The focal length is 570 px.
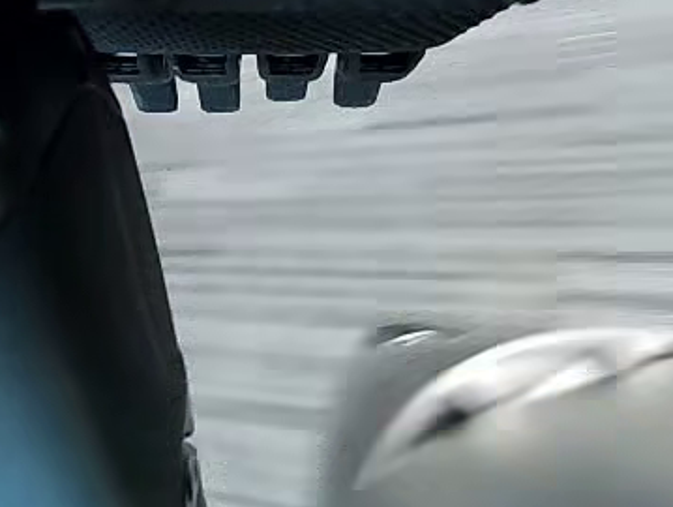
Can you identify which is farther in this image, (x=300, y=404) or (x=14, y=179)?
(x=300, y=404)

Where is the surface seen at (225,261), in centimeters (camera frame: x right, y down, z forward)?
(-12.3, 0.9, 61.7)

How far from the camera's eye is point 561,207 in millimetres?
524

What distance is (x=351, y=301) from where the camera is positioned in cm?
56.9

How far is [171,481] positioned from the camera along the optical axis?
66 millimetres

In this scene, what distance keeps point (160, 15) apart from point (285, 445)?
21.82 inches

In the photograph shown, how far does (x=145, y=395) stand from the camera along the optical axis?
5.9 cm

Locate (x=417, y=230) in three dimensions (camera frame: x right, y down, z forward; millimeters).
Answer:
(76, -23, 560)

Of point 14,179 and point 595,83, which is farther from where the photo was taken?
point 595,83

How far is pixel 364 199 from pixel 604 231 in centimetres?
21.1

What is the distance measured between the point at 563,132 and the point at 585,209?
2.84 inches

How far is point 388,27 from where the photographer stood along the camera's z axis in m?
0.07

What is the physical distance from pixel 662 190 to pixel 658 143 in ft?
0.13

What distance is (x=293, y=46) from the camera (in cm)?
7.3

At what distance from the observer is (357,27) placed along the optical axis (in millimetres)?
67

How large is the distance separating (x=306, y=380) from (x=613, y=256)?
29.6cm

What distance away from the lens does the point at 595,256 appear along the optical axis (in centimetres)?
51.1

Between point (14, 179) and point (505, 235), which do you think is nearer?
point (14, 179)

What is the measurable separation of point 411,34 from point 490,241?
0.48 meters

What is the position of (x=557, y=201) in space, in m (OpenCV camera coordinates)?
(0.193, -0.046, 0.526)

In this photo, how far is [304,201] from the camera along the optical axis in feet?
1.96
